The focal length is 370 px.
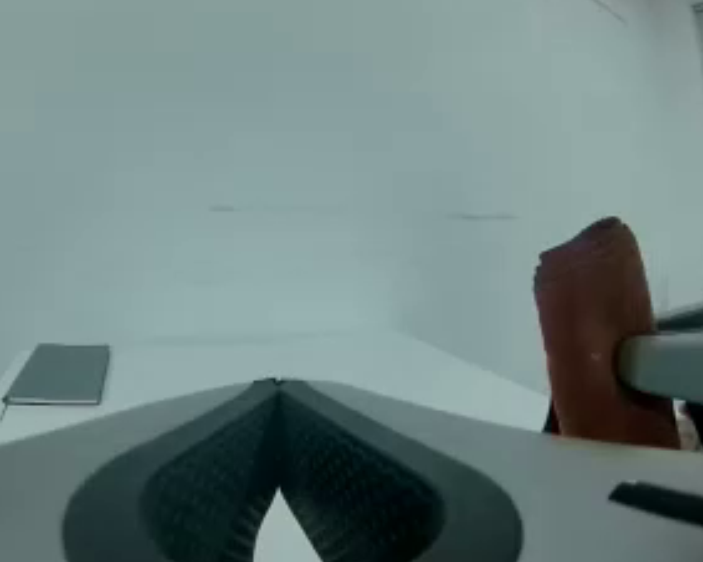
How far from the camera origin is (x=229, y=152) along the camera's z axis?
2.628 feet

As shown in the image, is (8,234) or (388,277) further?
(388,277)

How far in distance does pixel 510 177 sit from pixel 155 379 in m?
1.270

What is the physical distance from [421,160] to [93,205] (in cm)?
89.3

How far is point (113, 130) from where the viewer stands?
659 millimetres

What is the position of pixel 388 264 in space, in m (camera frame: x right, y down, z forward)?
(0.106, -0.045, 1.080)

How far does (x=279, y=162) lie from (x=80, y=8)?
0.610m

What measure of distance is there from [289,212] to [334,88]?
14.10 inches

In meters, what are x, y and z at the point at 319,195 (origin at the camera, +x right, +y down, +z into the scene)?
(-0.079, -0.218, 0.936)

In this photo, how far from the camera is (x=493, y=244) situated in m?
1.294

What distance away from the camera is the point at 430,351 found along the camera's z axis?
0.956 meters

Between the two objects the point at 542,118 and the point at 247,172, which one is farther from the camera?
the point at 542,118

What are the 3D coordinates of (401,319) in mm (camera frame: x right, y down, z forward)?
(147, 114, 1136)

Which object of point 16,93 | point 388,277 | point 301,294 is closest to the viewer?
point 16,93

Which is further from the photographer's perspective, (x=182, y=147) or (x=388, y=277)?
(x=388, y=277)

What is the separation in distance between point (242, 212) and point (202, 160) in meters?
0.155

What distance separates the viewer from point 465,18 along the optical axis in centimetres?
111.0

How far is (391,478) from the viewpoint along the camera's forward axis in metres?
0.071

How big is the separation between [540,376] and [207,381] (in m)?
1.407

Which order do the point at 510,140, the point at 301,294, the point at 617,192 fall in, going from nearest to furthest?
the point at 301,294, the point at 510,140, the point at 617,192

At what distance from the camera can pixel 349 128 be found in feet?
3.106

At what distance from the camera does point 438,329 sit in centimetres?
122.0

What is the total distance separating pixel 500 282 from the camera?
1.341 metres
